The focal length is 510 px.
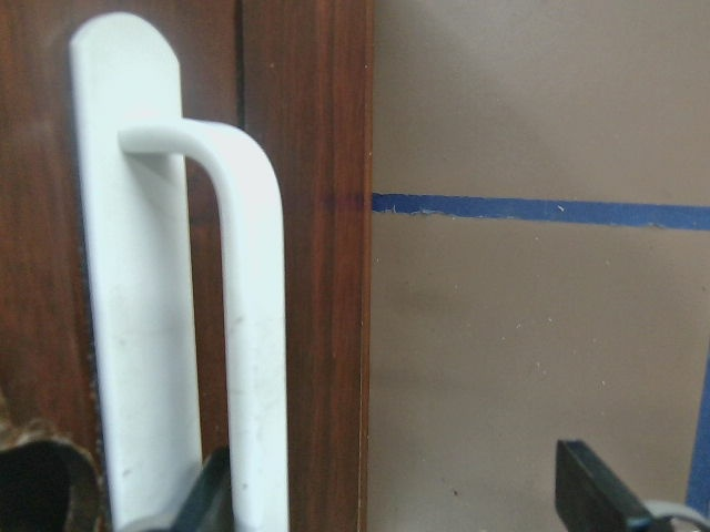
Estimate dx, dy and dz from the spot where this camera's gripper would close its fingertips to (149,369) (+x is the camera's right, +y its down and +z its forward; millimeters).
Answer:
(-60, -35, -41)

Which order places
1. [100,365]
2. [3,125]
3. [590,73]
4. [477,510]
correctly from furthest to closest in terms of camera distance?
[477,510] → [590,73] → [100,365] → [3,125]

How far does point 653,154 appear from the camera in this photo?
21.5cm

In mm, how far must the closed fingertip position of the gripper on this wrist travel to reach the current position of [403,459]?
132

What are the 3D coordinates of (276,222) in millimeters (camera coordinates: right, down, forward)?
(-18, -9, 108)

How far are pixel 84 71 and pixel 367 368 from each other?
21.0 cm

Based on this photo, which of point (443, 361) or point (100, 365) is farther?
point (443, 361)

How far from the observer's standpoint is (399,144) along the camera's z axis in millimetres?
255

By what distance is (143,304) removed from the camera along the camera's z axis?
0.115m

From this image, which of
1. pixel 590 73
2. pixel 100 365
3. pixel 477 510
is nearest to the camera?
pixel 100 365

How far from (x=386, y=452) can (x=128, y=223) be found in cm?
21.9

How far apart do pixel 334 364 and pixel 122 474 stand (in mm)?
130

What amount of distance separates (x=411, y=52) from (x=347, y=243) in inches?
3.82

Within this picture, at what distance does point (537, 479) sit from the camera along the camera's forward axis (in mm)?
255

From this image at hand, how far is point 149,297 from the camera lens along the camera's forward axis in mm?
117

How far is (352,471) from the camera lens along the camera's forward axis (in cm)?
26.9

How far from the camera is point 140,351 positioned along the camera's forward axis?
11.6cm

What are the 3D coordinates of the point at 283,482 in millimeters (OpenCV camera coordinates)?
(-18, 50, 117)

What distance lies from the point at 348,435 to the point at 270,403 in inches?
6.45

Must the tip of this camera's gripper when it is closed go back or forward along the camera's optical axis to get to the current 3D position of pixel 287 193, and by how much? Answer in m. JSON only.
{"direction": "forward", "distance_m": 0.026}

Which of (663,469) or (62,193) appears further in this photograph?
(663,469)

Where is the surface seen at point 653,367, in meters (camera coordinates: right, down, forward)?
(0.130, 0.047, 0.227)

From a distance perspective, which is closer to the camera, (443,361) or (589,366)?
(589,366)

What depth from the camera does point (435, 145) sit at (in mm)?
249

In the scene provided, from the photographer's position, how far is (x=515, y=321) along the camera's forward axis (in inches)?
9.75

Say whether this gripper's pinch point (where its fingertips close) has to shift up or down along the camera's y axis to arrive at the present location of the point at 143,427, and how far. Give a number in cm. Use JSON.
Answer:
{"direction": "up", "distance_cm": 2.2}

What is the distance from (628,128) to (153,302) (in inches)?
7.87
